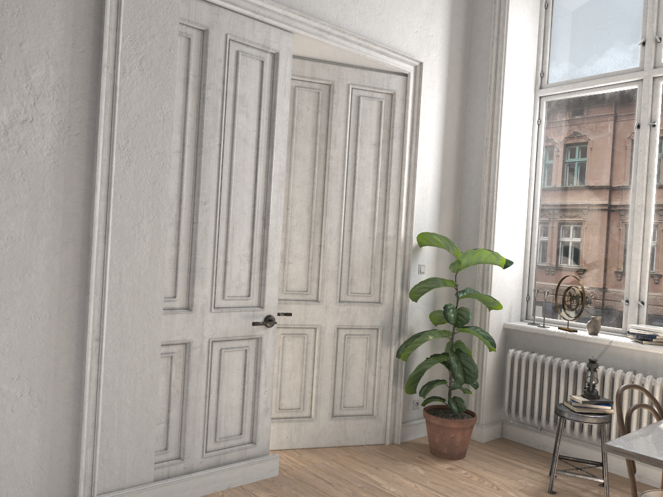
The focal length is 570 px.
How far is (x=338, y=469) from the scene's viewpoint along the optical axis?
382 cm

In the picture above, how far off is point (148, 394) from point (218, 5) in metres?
2.22

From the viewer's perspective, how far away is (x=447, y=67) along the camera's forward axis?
4.64 meters

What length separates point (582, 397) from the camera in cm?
375

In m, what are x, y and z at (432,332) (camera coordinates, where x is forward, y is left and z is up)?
(4.18, -0.74, -0.58)

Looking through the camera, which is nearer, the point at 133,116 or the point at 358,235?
the point at 133,116

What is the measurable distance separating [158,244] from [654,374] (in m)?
3.33

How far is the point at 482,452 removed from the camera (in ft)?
14.2

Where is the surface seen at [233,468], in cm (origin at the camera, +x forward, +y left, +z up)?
(344, 59, -129)

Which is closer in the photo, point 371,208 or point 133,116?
point 133,116

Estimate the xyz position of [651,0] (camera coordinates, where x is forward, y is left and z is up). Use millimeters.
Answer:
(4170, -2326, 1839)

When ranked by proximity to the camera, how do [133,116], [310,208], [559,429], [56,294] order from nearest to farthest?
[56,294] → [133,116] → [559,429] → [310,208]

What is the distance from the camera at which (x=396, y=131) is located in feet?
14.2

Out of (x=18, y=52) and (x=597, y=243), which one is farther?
(x=597, y=243)

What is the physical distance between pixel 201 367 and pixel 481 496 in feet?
6.16

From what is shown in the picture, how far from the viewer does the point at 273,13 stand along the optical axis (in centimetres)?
350

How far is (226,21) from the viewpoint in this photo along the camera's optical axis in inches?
131

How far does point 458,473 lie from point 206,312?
2.03m

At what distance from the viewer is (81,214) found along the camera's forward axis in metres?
2.82

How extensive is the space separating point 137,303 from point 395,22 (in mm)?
2740

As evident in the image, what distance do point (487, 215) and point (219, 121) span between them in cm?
233

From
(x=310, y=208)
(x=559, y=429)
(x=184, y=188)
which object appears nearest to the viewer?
(x=184, y=188)

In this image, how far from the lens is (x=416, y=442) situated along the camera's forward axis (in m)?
4.46
